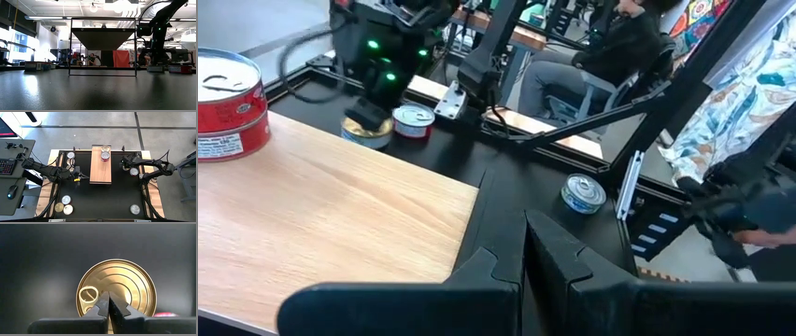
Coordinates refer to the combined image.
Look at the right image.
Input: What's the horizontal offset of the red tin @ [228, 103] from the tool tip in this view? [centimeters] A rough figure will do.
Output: Left 23 centimeters.
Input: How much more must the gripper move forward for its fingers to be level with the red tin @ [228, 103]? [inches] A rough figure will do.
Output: 6 inches.
